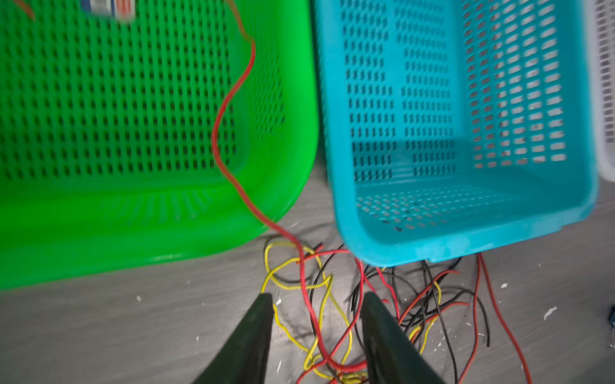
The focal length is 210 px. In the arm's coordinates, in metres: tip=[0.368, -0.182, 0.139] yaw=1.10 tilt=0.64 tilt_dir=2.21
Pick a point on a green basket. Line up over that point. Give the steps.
Green basket: at (100, 233)
Spot straight below the gripper: (275, 252)
Offset right in the picture ≈ -0.091 m
Offset up in the picture ≈ 0.030 m
Picture right, in the arm's axes = (cos(yaw), sin(yaw)) = (cos(1.10), sin(1.10)) = (0.454, 0.891)
Picture up, in the arm's axes = (-sin(yaw), cos(yaw)) = (-0.891, 0.454)
Move = offset right × picture right + offset up × picture up = -0.091 × (0.454, 0.891) + 0.030 × (-0.891, 0.454) = (-0.068, -0.067) m
Goal = tip + move = (0.368, -0.182) + (-0.068, -0.067) = (0.300, -0.249) m
Distance to move = √((-0.068)² + (-0.067)²) = 0.095 m
Lined up already (within 0.02 m)? 0.095 ≥ 0.02, so no
